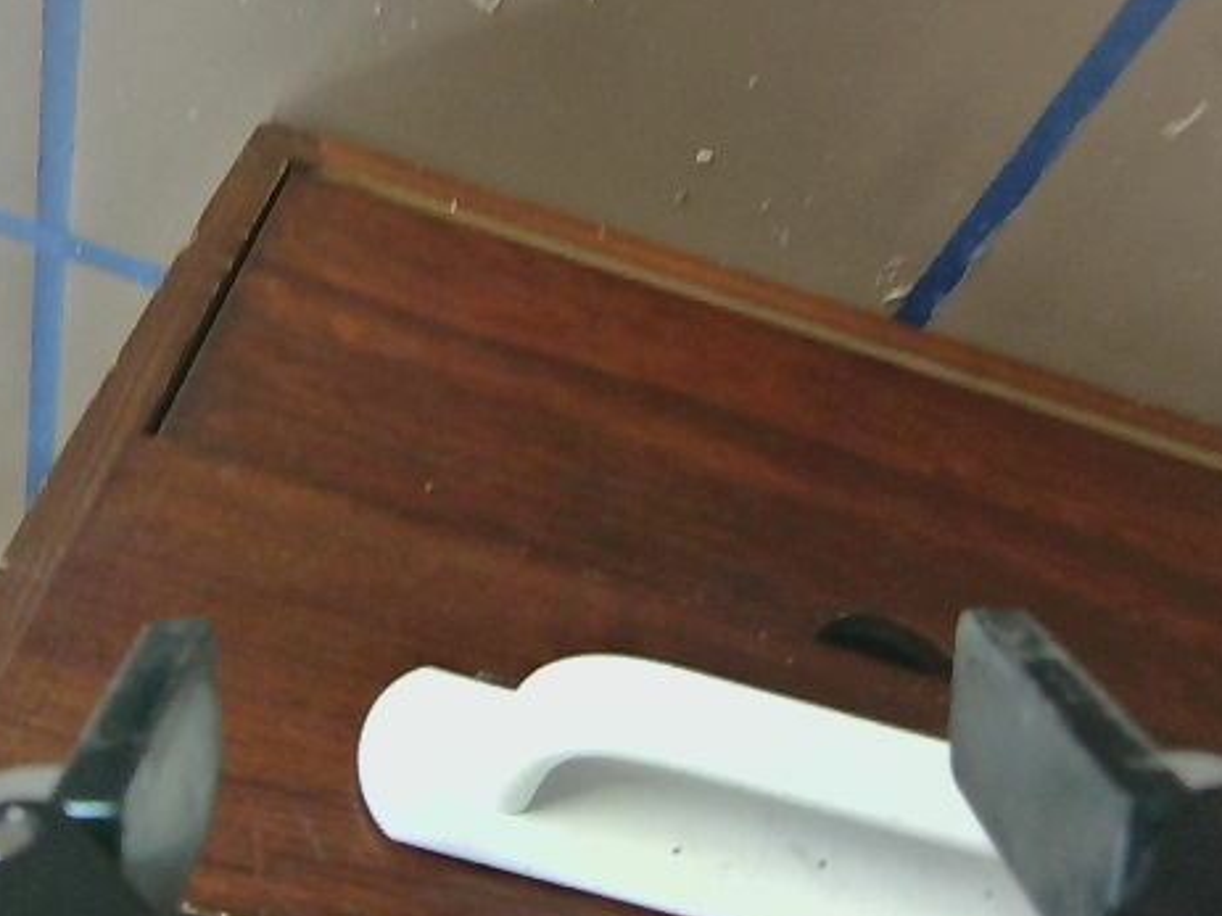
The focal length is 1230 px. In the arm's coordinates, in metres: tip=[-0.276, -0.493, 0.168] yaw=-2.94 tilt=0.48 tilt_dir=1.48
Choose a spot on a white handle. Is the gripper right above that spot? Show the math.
White handle: at (700, 798)
Spot straight below the gripper: (662, 41)
Gap right in the picture ~ 0.018 m
Gap up in the picture ~ -0.050 m
Picture right, in the arm's axes = (cos(yaw), sin(yaw)) = (cos(-2.94), sin(-2.94)) = (-0.980, -0.200)
Picture up, in the arm's axes = (-sin(yaw), cos(yaw)) = (0.200, -0.980)
Move = gap right * picture right + gap up * picture up = 0.018 * (-0.980, -0.200) + (-0.050) * (0.200, -0.980) = (-0.028, 0.045) m
Goal = tip + move = (-0.276, -0.493) + (-0.028, 0.045) = (-0.304, -0.448) m
Distance to move = sqrt((-0.028)**2 + 0.045**2) = 0.053 m
Lined up (within 0.02 m)? 0.053 >= 0.02, so no
